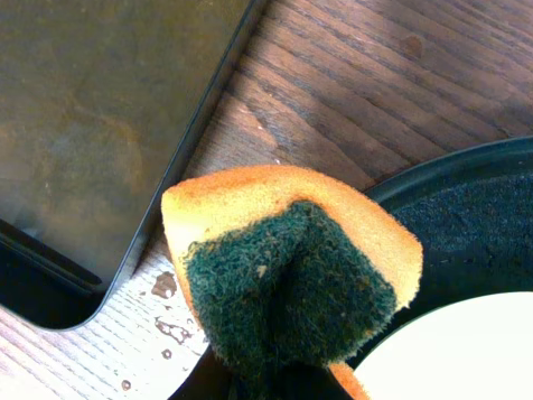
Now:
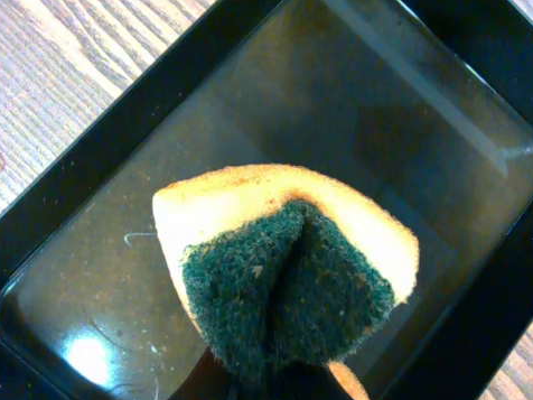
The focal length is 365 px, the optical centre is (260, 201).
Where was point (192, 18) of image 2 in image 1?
out of view
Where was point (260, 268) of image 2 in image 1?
moved
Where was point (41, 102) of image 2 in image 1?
out of view
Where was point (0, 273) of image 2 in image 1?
out of view
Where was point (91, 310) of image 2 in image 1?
out of view
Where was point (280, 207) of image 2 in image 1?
moved
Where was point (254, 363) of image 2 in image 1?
on the gripper
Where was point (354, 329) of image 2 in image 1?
on the gripper
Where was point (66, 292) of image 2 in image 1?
out of view
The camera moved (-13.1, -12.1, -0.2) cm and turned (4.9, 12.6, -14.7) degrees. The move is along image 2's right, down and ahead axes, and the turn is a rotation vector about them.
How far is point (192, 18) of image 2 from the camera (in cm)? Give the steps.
Match in image 1: out of view, so can't triangulate
Depth ≈ 18.5 cm
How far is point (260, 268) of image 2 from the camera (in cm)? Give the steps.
Match in image 1: it moved, so can't triangulate
Depth ≈ 7.0 cm
